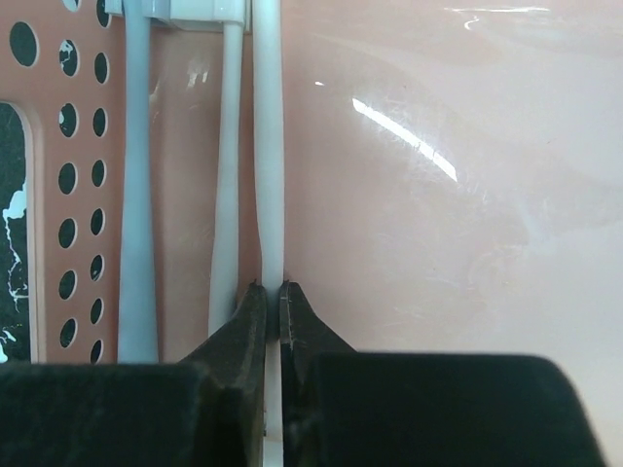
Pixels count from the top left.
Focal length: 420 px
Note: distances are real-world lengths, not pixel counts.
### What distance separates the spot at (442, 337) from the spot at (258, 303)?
That's roughly 75 mm.

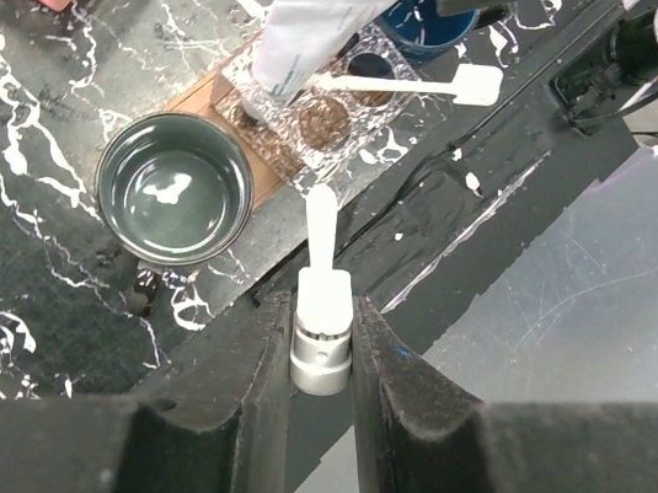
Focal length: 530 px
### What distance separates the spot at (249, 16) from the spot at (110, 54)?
That's roughly 115 mm.

